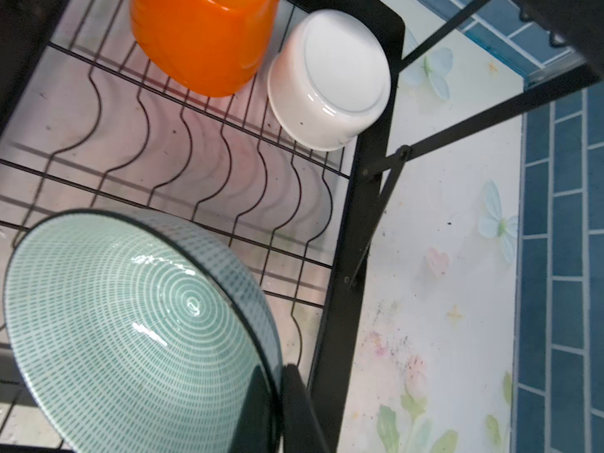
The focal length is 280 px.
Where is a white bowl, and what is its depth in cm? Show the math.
Location: (328, 71)
Edges: (282, 126), (373, 35)
Span in pixels = √((373 - 282)² + (126 - 35)²) = 129 px
True span ≈ 11.2 cm
Depth = focal length · true span / span in pixels = 280 · 11.2 / 129 = 24.3 cm
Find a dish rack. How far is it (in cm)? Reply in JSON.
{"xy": [63, 125], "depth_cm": 22.8}
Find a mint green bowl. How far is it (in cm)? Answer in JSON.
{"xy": [141, 329], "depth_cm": 12.9}
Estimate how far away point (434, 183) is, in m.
0.38
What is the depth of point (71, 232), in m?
0.10
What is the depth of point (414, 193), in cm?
35.9
